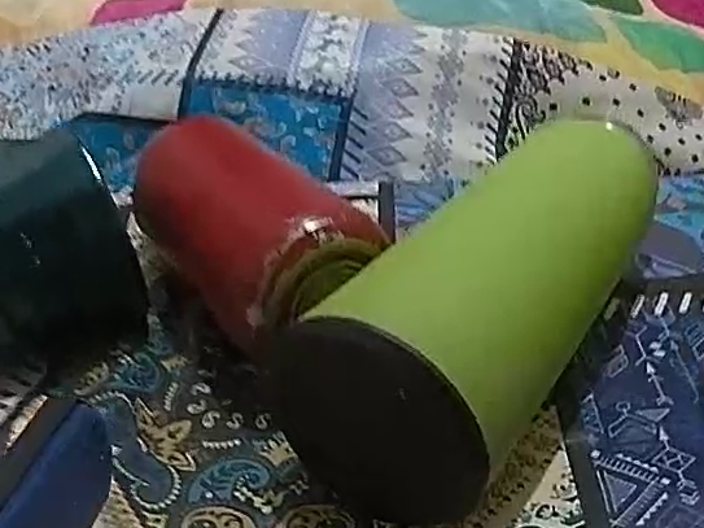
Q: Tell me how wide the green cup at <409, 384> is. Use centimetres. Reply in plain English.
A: 5.8 cm, roughly.
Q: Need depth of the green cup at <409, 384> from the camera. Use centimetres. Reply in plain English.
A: I'd say 17.7 cm.
